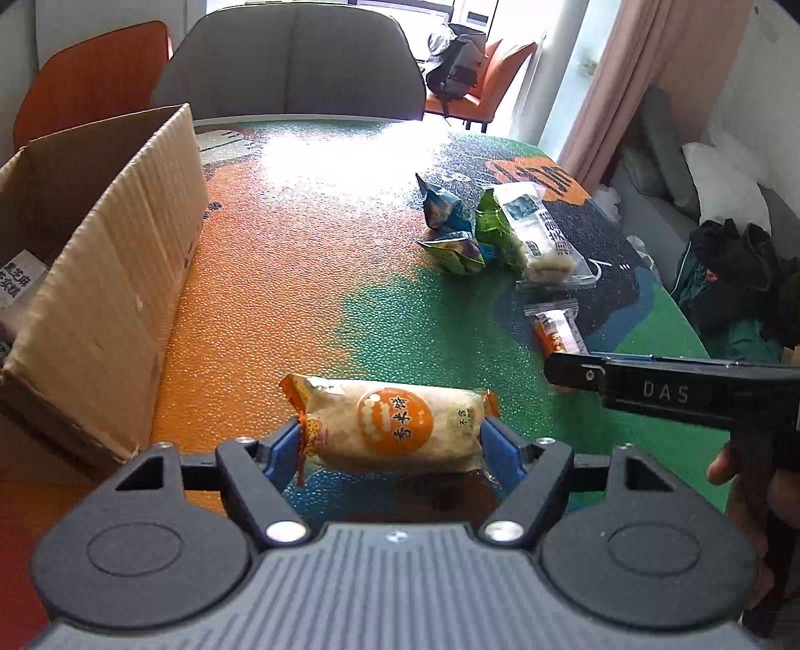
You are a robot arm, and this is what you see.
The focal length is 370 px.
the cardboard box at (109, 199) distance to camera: 4.0 inches
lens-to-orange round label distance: 5.4 inches
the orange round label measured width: 1.1 inches
